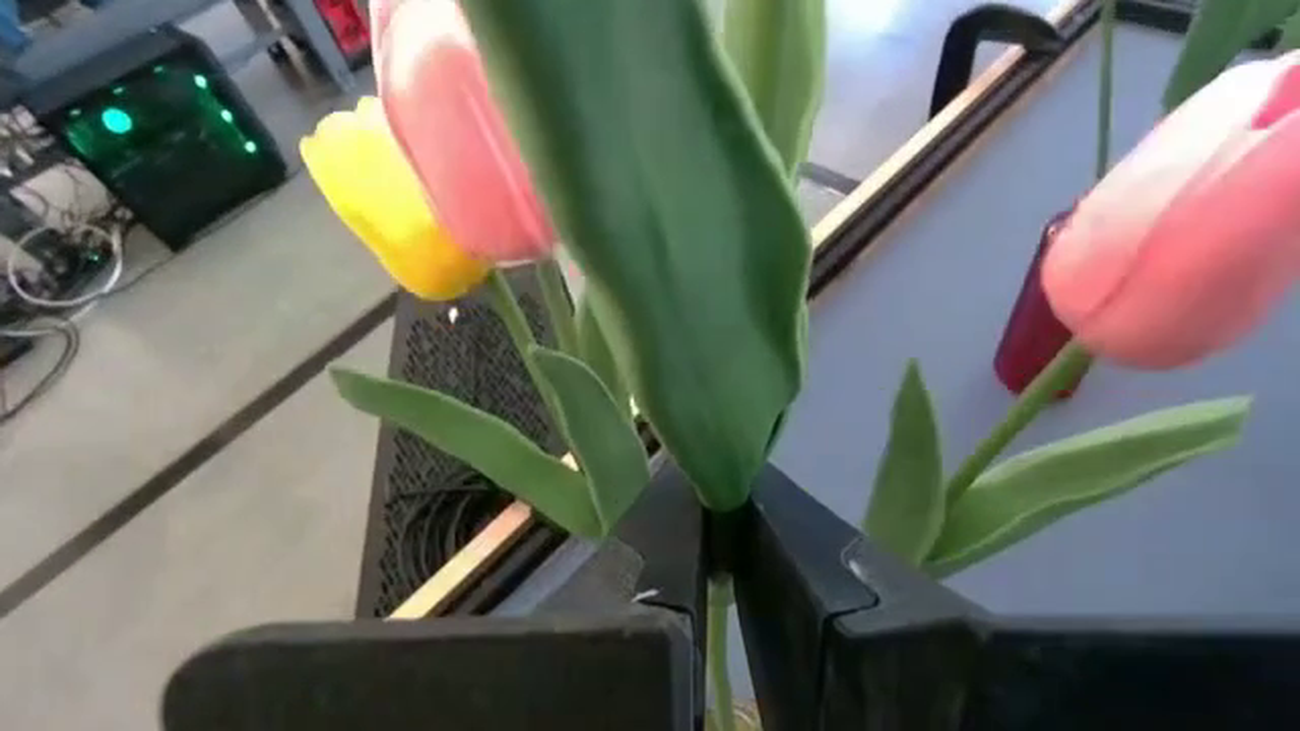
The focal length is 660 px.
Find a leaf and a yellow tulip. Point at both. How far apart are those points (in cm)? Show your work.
Leaf: at (1071, 474), depth ≈ 14.3 cm
Yellow tulip: at (354, 159), depth ≈ 13.6 cm
Difference across the image ≈ 16.7 cm
Depth difference = 14.3 - 13.6 = 0.7 cm
Total distance = √(difference across the image² + depth difference²) = √(16.7² + 0.7²) = 16.7 cm
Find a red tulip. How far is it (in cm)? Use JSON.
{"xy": [1171, 264], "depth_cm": 8.7}
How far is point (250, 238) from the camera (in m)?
2.064
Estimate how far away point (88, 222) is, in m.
2.100
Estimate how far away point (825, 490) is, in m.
0.398
